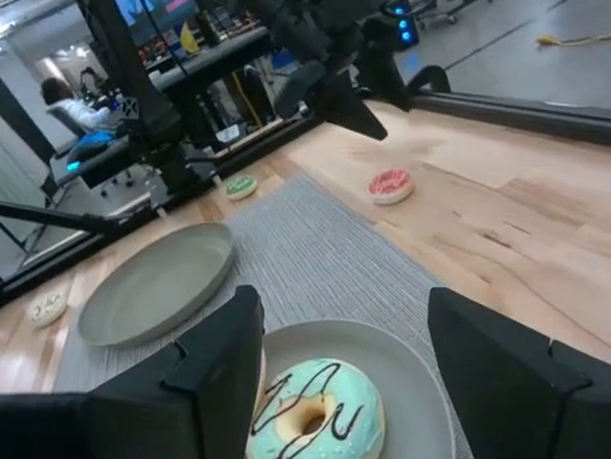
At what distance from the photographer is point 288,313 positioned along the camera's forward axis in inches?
14.52

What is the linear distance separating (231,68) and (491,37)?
118.67 inches

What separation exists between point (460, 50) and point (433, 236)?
366.9cm

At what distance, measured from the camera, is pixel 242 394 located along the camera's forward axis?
0.084 meters

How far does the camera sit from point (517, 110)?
46.0cm

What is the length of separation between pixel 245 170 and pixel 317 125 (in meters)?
0.152

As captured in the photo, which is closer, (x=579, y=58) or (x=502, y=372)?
(x=502, y=372)

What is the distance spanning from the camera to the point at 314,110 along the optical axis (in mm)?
411

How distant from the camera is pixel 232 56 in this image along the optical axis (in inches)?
49.13

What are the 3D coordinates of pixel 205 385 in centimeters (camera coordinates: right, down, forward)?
(-1.5, 2.3, 6.3)

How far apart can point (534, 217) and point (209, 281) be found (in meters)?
0.299

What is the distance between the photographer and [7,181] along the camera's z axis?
408.0 cm

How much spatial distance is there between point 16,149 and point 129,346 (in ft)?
16.481

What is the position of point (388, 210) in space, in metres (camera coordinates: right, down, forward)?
(0.086, -0.019, 0.438)

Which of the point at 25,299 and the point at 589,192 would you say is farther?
the point at 25,299

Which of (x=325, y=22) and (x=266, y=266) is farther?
(x=266, y=266)

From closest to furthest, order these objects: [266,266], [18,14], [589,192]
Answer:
[589,192]
[266,266]
[18,14]

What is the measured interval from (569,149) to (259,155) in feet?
1.596

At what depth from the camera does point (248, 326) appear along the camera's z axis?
0.283 ft

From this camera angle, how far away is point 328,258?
1.346 feet

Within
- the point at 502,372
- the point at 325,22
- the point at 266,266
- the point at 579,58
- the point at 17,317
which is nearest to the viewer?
the point at 502,372

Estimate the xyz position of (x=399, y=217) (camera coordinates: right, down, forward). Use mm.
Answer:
(93, -12, 421)

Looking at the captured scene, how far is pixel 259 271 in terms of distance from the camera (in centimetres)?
44.1
